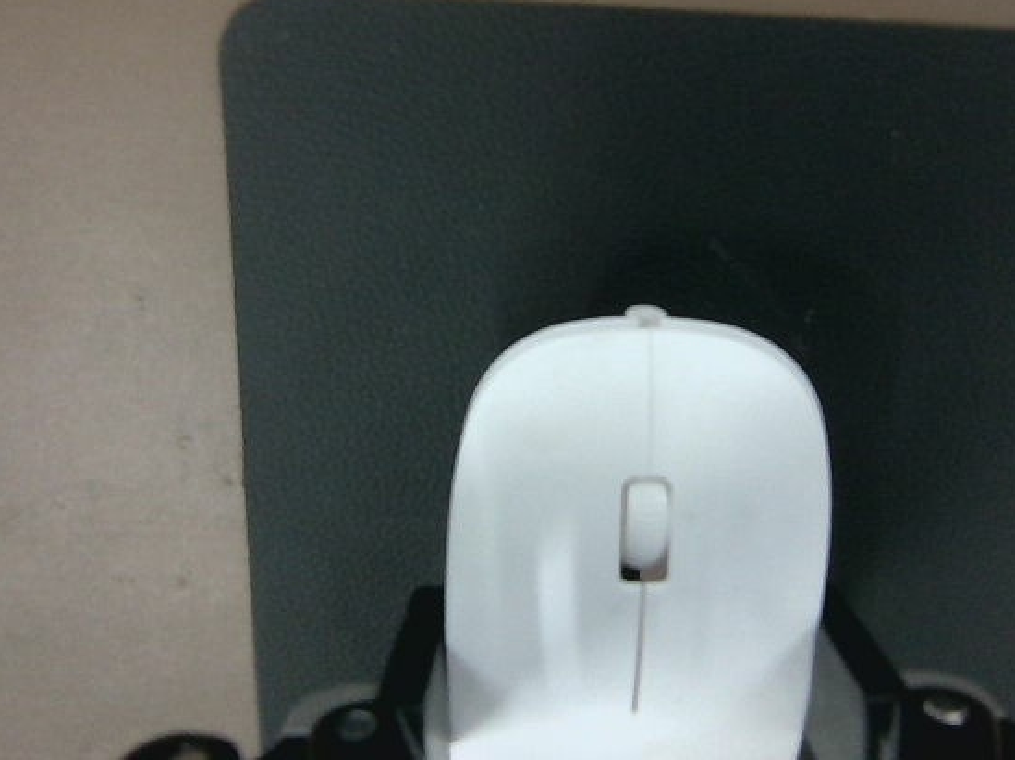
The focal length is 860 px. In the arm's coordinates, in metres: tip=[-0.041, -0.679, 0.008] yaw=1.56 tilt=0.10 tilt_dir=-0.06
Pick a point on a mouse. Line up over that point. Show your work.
Mouse: at (636, 533)
Where the gripper would land: (619, 625)
Error right in the image ≈ 0.002 m
Error up in the image ≈ 0.031 m
Image right, in the arm's axes = (cos(yaw), sin(yaw)) = (cos(1.56), sin(1.56)) = (0.011, 1.000)
Image up, in the arm's axes = (-sin(yaw), cos(yaw)) = (-1.000, 0.011)
Move = error right × image right + error up × image up = 0.002 × (0.011, 1.000) + 0.031 × (-1.000, 0.011) = (-0.031, 0.002) m
Goal = tip + move = (-0.041, -0.679) + (-0.031, 0.002) = (-0.072, -0.677) m
Distance to move = √((-0.031)² + 0.002²) = 0.031 m
Lined up to begin with (within 0.02 m)? 0.031 ≥ 0.02, so no
